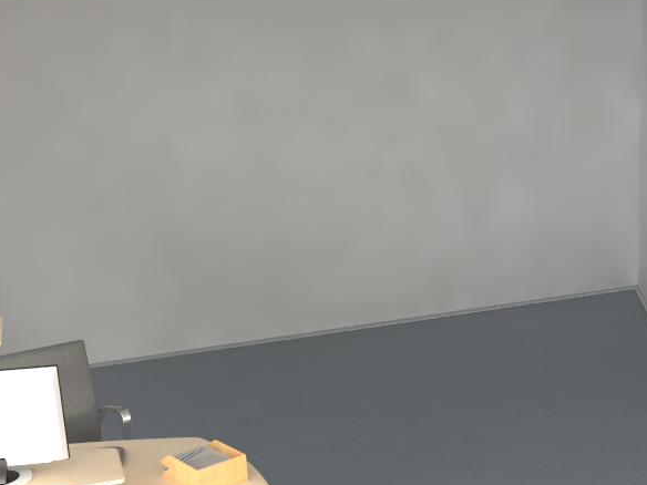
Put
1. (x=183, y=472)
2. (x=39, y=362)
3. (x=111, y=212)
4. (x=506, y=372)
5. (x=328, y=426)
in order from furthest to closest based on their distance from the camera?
1. (x=111, y=212)
2. (x=506, y=372)
3. (x=328, y=426)
4. (x=39, y=362)
5. (x=183, y=472)

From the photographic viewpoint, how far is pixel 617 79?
29.9ft

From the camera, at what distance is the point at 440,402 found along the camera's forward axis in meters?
6.74

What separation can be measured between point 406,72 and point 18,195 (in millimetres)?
3379

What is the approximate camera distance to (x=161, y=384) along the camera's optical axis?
7528mm

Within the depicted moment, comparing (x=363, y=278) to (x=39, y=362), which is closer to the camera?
(x=39, y=362)

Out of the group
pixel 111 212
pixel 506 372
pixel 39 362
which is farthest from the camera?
pixel 111 212

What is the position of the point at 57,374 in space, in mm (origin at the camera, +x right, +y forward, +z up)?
(-1000, 3655, -497)

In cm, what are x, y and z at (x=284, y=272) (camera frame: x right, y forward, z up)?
(-34, 848, -27)

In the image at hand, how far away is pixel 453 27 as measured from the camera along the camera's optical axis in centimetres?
858

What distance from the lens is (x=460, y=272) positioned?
8.97 meters

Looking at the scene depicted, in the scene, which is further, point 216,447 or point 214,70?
point 214,70

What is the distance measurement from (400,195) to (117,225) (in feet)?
8.07

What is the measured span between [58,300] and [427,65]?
3.69 metres

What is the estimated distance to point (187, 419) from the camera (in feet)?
22.1

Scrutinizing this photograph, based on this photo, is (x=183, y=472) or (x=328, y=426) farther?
(x=328, y=426)

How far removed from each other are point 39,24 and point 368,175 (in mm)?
2940

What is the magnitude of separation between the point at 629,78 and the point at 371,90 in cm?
252

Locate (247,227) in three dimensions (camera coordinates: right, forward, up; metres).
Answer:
(-0.64, 8.32, 0.12)

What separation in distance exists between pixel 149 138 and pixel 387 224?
220 cm

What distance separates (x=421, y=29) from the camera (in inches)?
335

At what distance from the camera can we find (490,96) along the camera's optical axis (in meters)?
8.79

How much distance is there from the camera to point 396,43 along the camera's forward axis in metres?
8.45
